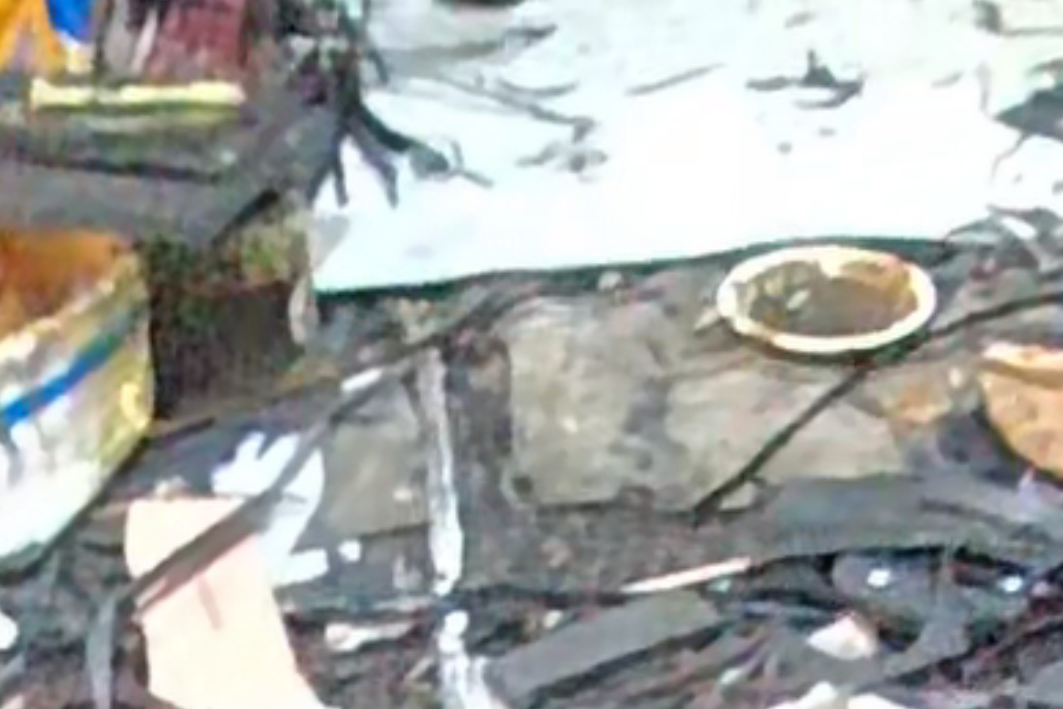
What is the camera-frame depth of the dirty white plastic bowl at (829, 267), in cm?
126.4
